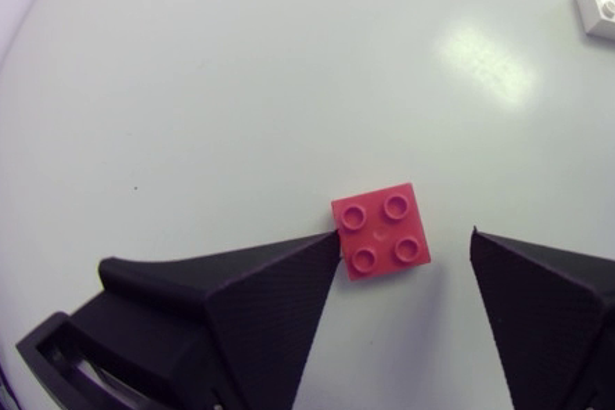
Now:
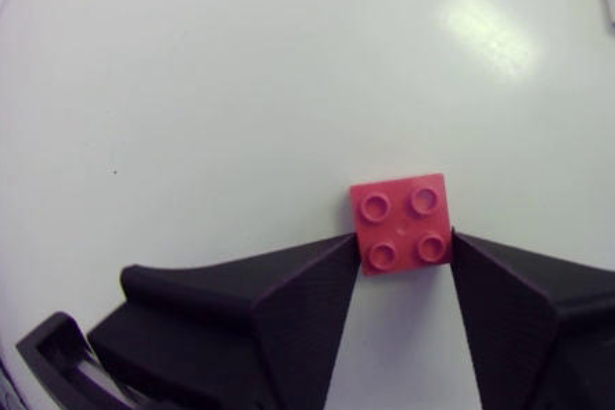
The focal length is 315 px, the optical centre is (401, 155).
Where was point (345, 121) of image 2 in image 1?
[347, 136]
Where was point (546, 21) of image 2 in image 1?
[523, 38]
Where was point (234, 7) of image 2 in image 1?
[245, 41]
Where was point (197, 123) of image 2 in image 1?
[213, 143]
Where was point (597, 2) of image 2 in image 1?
[572, 15]
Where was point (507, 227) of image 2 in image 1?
[500, 226]
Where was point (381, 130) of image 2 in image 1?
[379, 143]
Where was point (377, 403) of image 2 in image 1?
[386, 408]
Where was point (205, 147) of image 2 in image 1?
[221, 164]
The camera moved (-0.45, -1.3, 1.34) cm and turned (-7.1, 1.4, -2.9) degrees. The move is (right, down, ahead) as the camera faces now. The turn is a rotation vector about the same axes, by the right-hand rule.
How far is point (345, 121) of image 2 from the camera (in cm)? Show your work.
In image 1: (347, 136)
Lens distortion: small
With the camera's turn undone = (347, 136) rotated by (7.1, -1.4, 2.9) degrees = (340, 93)
Parallax in y = 93 - 121 = -28 px
Pixels from centre = 93 - 155 = -62 px
Depth = (focal length · move down - pixels from centre · move ahead) / parallax = (315 · (-1.3) - (-62) · 1.34) / (-28) = (-409.5 - (-83.08)) / (-28) = -326.42 / (-28) = 11.7 cm
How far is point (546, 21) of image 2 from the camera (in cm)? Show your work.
In image 1: (523, 38)
Lens distortion: too large to triangulate
Depth by eye ≈ 12.9 cm
